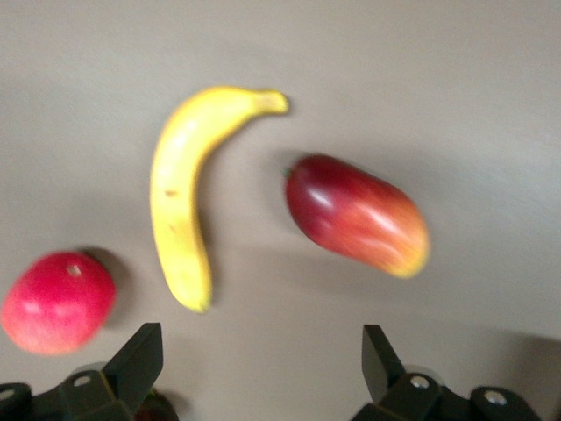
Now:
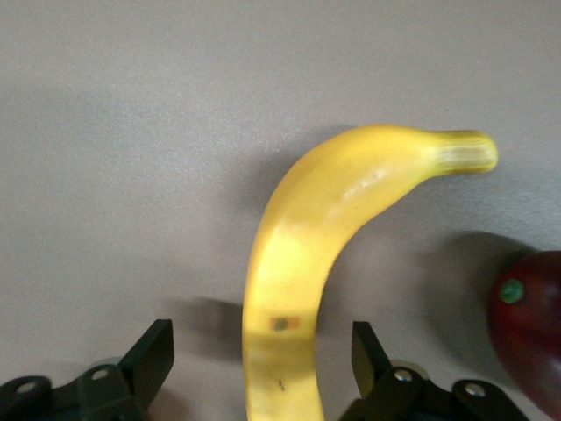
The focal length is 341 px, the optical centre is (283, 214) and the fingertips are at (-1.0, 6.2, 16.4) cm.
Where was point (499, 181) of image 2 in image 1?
[300, 119]
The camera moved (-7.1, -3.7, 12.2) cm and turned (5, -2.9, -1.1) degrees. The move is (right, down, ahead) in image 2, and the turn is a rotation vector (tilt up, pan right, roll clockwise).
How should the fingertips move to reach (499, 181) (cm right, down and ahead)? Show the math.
Match in image 1: (300, 119)
Lens distortion: small
Corrected for the turn = (300, 119) rotated by (-5, 2.9, 1.1) degrees = (318, 151)
Shift in x = 318 − 499 = -181 px
Pixels from centre = 318 − 283 = 35 px
Depth = (focal length × move right − pixels from centre × move ahead) ÷ shift = (341 × (-7.1) − 35 × 12.2) ÷ (-181) = (-2421.1 − 427) ÷ (-181) = -2848.1 ÷ (-181) = 15.7 cm
Right of the camera ≈ 10.1 cm
Down from the camera ≈ -1.5 cm
From the fingertips = (right, down, depth) − fingertips = (10.1, -1.5, 15.7) − (-1.0, 6.2, 16.4) = (11.1, -7.7, -0.7) cm
Would the fingertips close on that exact spot? no
